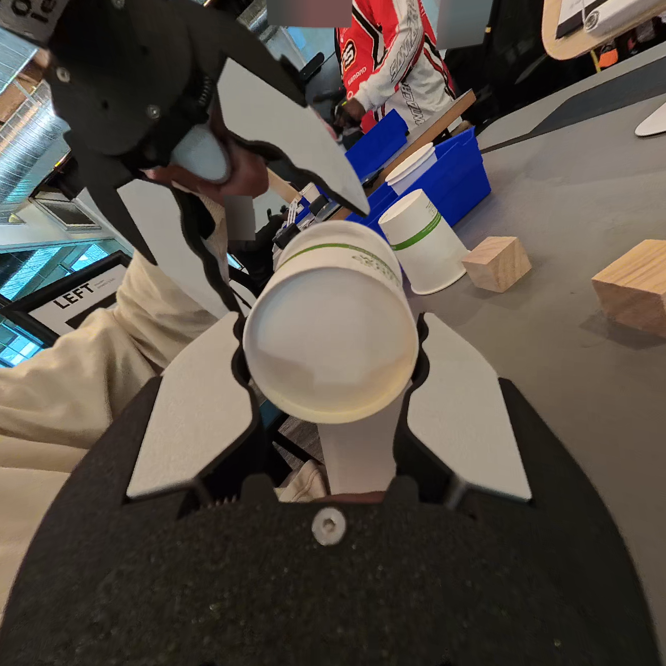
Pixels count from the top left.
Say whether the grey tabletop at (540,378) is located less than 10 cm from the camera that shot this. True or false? false
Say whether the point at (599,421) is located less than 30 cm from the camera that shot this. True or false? true
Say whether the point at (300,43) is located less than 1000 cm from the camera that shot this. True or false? true
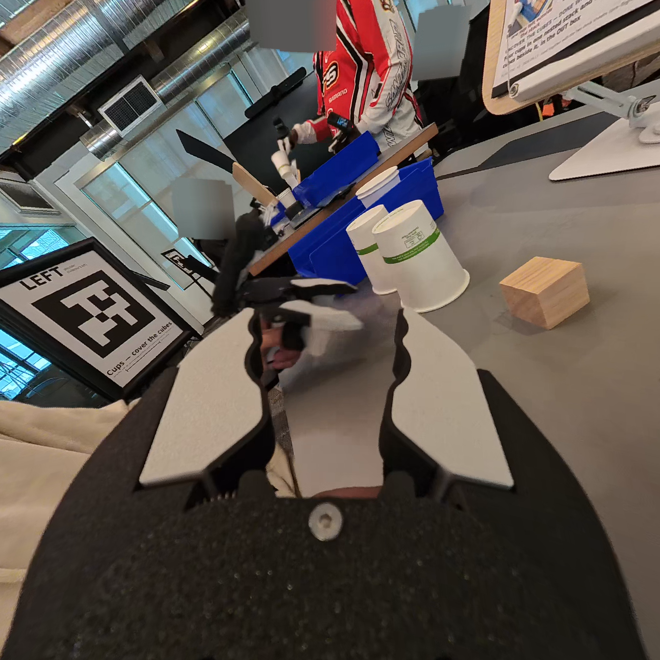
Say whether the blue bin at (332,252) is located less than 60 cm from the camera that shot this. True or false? true
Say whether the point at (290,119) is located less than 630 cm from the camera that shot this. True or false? true
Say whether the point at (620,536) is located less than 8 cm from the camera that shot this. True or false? false
